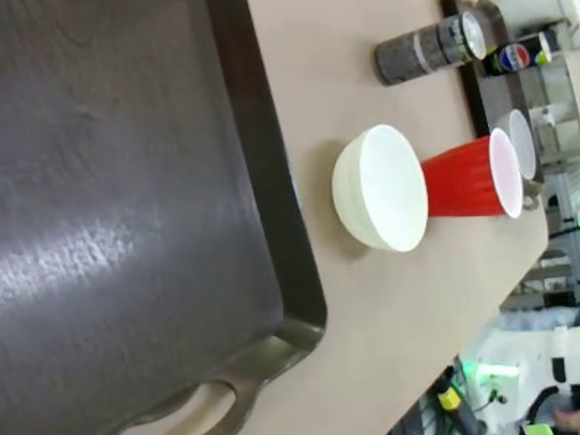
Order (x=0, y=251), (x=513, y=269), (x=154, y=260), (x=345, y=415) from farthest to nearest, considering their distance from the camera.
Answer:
1. (x=513, y=269)
2. (x=345, y=415)
3. (x=154, y=260)
4. (x=0, y=251)

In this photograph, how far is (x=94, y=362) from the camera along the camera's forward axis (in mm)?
276

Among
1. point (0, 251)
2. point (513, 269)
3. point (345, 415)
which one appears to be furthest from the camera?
point (513, 269)

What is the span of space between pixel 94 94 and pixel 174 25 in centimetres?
8.8

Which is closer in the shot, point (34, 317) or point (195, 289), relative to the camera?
point (34, 317)

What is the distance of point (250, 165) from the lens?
1.275ft

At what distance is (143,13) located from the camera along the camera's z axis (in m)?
0.334

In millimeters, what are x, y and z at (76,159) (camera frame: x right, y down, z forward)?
(-122, -34, 286)

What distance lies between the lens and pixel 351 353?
454mm

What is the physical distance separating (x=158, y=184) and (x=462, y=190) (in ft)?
1.024

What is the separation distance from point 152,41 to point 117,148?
3.25 inches

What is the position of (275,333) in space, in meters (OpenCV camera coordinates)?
(-0.012, 0.086, 0.386)

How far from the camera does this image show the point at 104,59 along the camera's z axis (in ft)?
1.010

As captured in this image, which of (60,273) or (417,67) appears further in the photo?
(417,67)

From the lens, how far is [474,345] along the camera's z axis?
985mm

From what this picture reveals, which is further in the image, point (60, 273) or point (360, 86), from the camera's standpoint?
point (360, 86)

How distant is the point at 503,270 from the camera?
75.1 cm

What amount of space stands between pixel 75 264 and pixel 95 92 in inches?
4.07

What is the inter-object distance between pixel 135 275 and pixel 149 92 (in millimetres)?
117

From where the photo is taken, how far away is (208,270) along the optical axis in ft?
1.159

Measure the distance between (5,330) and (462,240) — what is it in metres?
0.557

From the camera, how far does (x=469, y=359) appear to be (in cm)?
97.5

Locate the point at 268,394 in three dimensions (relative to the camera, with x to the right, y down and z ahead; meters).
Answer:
(-0.017, 0.128, 0.369)
